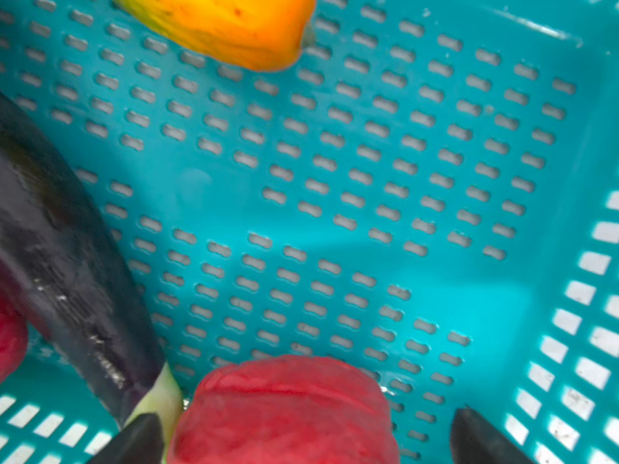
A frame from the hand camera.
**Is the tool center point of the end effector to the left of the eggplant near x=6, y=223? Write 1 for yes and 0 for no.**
0

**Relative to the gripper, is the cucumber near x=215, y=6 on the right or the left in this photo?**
left

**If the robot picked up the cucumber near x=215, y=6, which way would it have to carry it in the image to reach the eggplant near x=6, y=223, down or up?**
down

